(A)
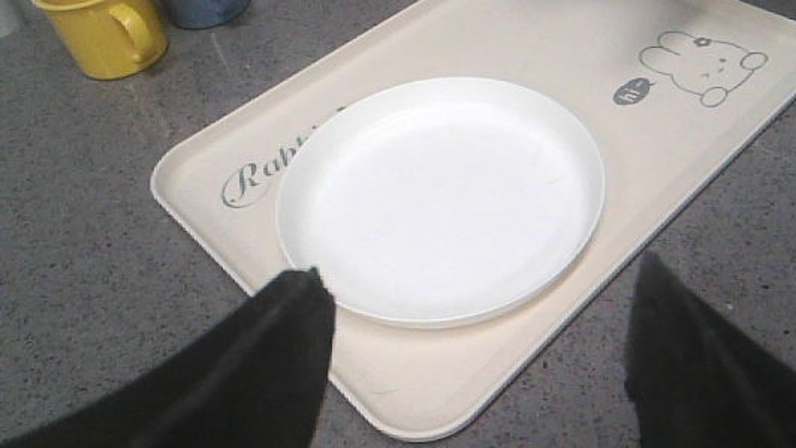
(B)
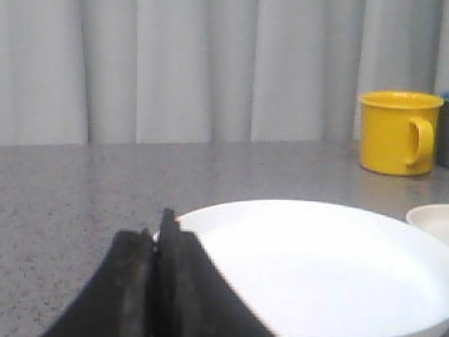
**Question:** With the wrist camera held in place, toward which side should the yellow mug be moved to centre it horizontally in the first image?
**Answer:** right

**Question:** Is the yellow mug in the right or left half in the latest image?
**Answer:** right

